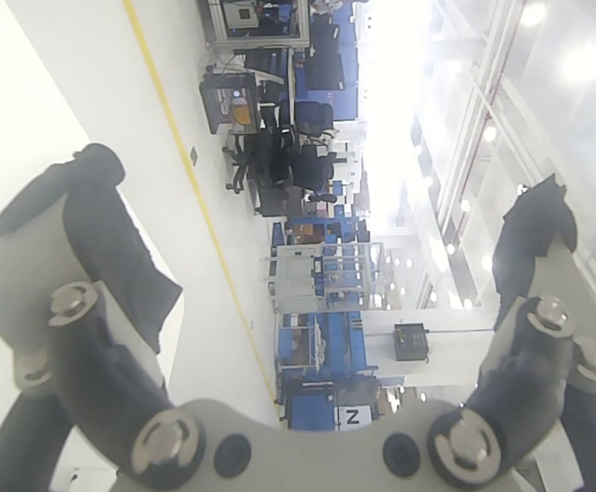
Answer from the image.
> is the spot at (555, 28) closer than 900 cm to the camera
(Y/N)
Y
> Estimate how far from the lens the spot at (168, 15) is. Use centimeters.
238.3
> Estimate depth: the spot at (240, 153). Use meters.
4.001
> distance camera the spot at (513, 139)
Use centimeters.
554.8
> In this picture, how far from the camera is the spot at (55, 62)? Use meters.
1.466
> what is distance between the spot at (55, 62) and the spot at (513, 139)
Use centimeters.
595.3
